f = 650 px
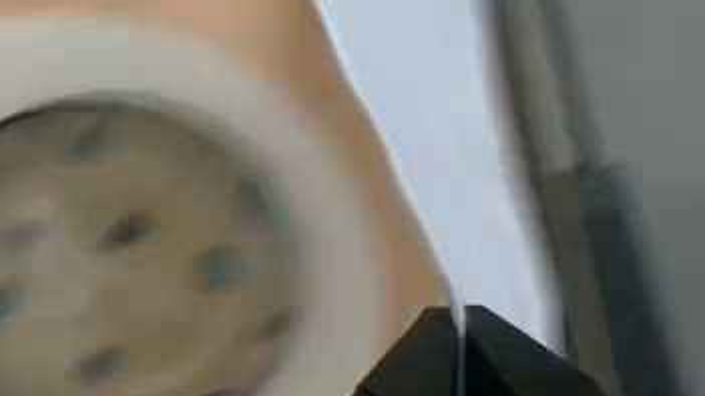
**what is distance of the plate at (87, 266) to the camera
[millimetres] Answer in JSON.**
{"result_mm": 386}

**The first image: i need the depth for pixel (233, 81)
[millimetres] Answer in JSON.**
{"result_mm": 473}

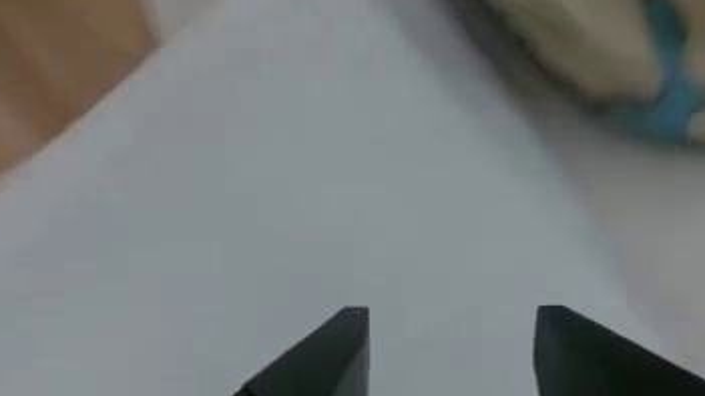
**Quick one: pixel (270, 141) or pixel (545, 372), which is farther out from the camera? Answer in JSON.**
{"result": "pixel (270, 141)"}

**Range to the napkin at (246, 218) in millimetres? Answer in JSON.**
{"result_mm": 202}

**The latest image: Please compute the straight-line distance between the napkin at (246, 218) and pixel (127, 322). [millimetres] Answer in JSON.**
{"result_mm": 47}

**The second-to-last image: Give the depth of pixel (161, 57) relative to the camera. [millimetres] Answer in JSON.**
{"result_mm": 457}

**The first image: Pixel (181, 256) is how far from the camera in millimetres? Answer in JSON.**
{"result_mm": 410}

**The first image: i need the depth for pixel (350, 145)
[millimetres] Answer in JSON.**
{"result_mm": 497}

